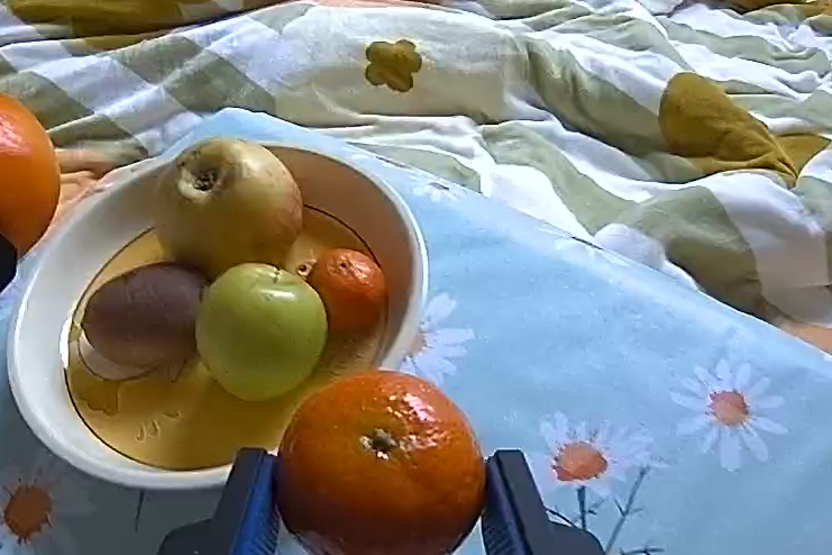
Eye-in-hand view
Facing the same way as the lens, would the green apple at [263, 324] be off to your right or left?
left
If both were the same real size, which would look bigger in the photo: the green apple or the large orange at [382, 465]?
the large orange
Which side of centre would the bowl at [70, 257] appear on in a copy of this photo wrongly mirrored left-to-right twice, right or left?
left
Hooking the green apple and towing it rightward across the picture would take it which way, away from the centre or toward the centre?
toward the centre
